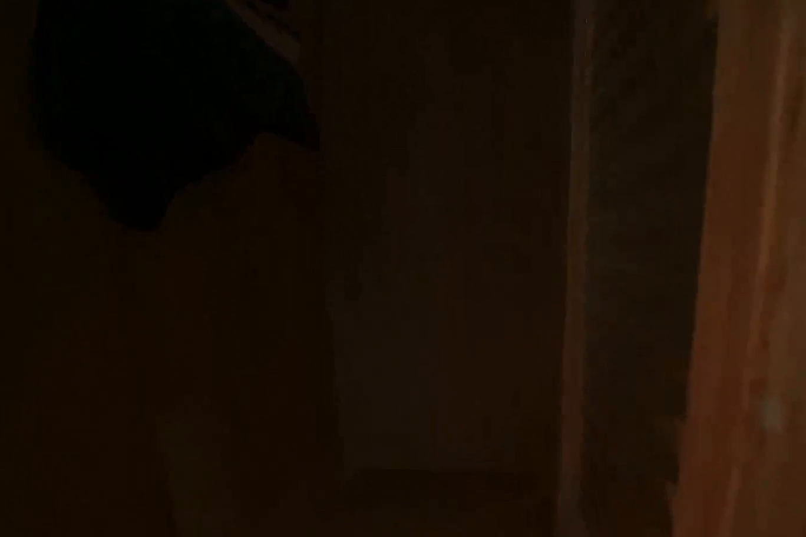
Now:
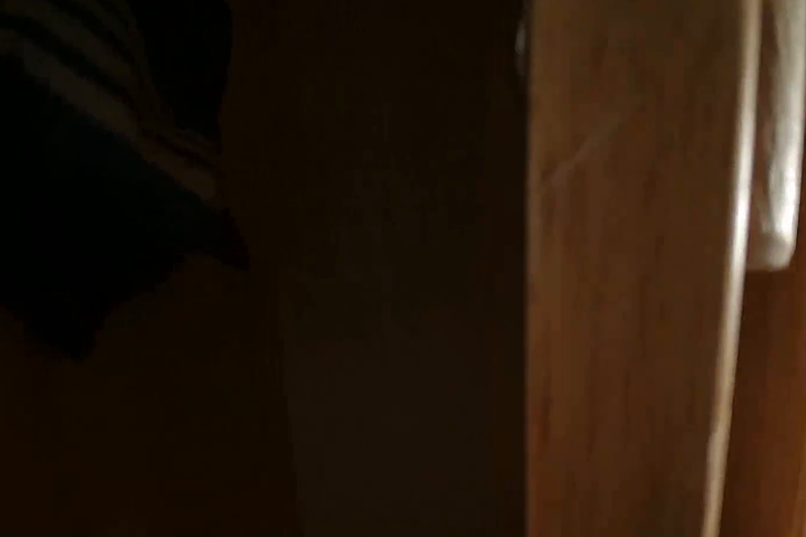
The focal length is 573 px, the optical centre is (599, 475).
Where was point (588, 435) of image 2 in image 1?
moved
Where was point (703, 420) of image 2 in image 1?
moved
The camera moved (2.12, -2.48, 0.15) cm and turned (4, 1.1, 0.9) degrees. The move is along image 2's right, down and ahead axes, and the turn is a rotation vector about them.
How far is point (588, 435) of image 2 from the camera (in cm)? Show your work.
Same point in image 1: it moved, so can't triangulate
Depth ~ 6.7 cm
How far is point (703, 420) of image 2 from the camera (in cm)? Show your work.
Same point in image 1: it moved, so can't triangulate
Depth ~ 6.5 cm
